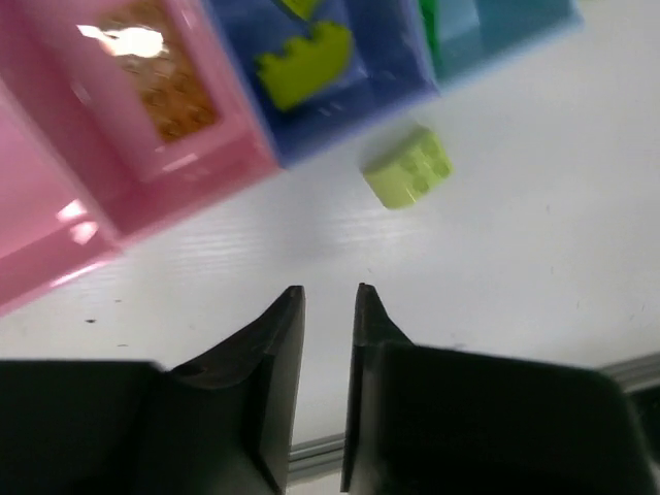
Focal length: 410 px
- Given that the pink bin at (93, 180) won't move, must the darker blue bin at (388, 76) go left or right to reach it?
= left
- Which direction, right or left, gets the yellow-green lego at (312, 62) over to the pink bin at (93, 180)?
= left
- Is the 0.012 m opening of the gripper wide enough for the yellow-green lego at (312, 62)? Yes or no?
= No.
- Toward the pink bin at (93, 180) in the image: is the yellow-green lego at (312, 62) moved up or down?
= down
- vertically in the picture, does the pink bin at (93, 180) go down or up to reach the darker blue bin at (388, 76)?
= up
